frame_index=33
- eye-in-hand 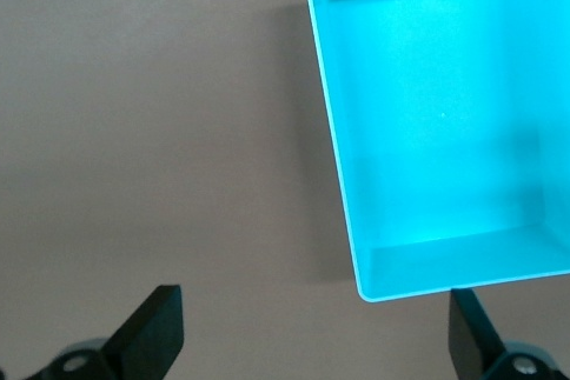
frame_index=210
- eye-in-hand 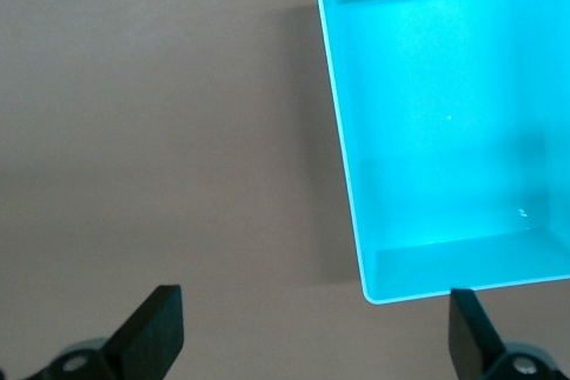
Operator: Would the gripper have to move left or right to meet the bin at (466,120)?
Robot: right
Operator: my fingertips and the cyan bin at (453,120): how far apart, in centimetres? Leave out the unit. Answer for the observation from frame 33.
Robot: 38.0
